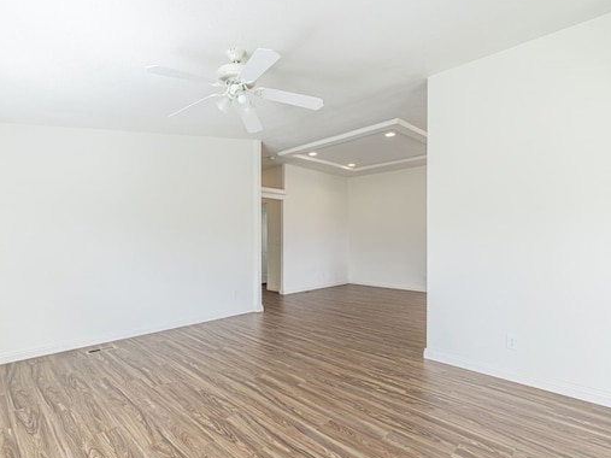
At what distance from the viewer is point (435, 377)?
114 inches

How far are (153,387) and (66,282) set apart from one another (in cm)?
192

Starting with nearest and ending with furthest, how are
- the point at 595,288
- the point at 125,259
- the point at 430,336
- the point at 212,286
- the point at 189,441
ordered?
the point at 189,441 < the point at 595,288 < the point at 430,336 < the point at 125,259 < the point at 212,286

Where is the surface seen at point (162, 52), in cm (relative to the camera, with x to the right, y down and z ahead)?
(-107, -131, 242)

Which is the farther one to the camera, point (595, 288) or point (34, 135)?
point (34, 135)

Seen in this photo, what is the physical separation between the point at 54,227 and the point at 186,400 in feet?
8.54

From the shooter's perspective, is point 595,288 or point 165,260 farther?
point 165,260

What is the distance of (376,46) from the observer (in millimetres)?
2552

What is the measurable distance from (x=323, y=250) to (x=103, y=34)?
20.6 ft

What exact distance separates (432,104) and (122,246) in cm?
389

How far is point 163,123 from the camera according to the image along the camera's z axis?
396cm

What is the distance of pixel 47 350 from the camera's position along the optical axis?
3436mm

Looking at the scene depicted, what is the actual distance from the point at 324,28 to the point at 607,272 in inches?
103

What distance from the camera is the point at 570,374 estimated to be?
2.58 meters

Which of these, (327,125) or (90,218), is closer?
(90,218)

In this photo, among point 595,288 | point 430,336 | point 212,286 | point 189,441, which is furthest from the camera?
point 212,286

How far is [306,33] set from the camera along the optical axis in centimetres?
231

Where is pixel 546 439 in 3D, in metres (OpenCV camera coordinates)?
(1.46, 1.28, 2.06)

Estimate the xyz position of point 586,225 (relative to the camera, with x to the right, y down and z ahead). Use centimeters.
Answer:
(204, -2, 254)

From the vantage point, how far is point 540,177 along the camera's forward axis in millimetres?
2730

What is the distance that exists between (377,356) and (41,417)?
290cm

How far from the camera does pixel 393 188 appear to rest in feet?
25.6

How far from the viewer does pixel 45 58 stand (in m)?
2.32
